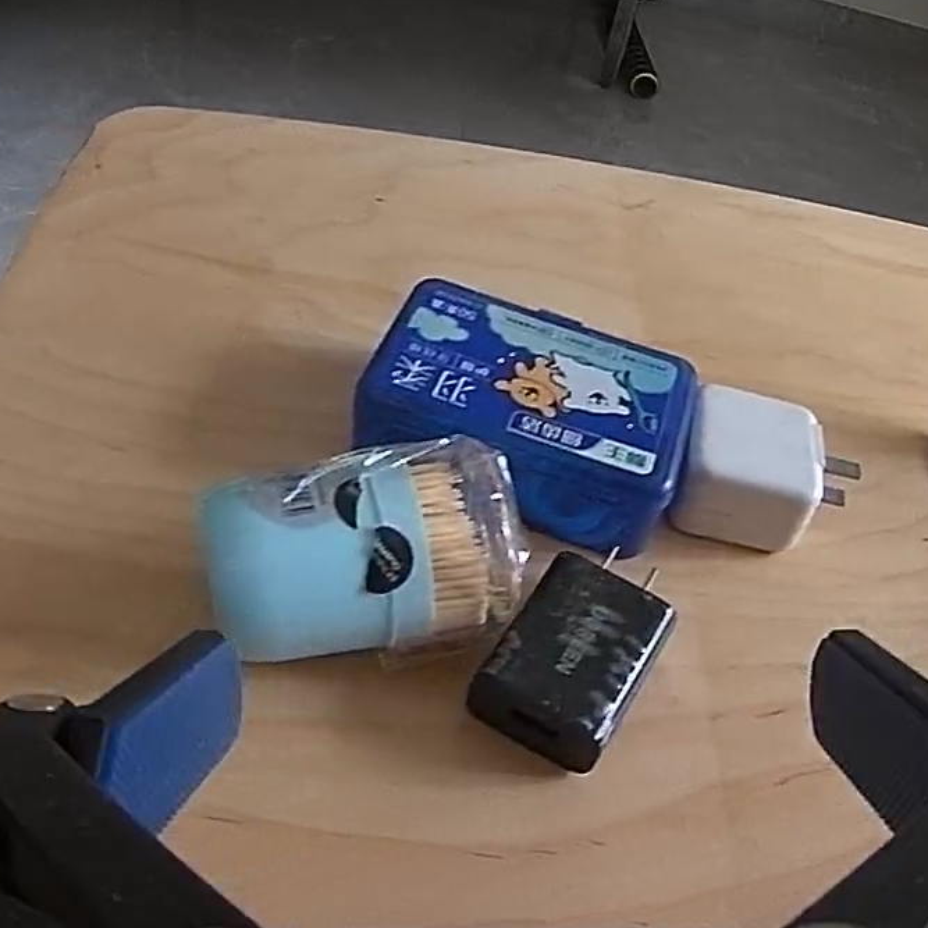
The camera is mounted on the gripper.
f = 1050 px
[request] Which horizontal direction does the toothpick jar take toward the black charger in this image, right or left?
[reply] right
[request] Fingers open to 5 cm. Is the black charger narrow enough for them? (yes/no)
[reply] yes
